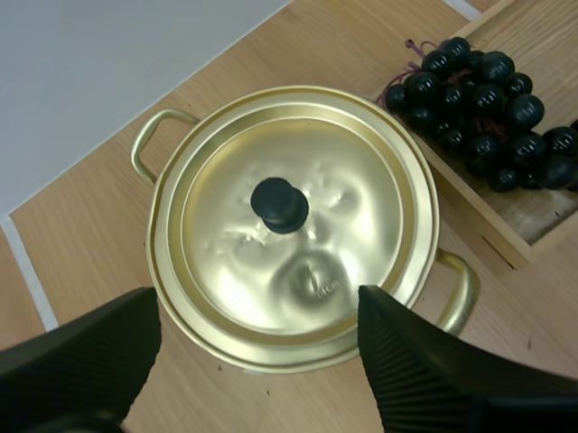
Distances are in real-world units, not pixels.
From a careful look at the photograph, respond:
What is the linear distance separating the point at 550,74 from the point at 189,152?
10.74 inches

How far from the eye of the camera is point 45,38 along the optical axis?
37.3 centimetres

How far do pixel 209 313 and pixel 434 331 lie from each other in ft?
0.476

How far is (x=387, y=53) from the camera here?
0.307 metres

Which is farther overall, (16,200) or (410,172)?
(16,200)

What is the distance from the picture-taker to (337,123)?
0.720 feet

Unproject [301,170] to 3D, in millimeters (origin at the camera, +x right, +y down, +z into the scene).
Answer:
(3, -26, 209)

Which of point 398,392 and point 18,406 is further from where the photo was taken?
point 398,392

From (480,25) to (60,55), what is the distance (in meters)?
0.406

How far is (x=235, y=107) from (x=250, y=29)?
157 millimetres

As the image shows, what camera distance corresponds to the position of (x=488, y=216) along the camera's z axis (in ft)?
0.751

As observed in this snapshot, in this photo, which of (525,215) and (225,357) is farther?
(525,215)

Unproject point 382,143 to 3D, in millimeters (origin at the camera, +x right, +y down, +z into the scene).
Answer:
(52, -43, 208)

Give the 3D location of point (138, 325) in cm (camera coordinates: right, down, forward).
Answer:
(-4.6, 3.2, 10.2)

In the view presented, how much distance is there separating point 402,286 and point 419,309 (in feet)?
0.256

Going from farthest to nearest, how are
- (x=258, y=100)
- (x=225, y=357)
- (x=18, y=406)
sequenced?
(x=258, y=100) → (x=225, y=357) → (x=18, y=406)

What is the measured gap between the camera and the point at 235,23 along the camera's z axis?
338 mm

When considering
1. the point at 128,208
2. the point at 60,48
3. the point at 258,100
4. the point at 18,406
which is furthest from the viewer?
the point at 60,48

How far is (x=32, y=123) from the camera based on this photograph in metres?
0.347

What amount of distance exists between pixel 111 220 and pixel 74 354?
26.7cm

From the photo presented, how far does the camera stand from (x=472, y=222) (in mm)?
248

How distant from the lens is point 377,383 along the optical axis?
0.098 meters

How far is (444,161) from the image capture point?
246 millimetres
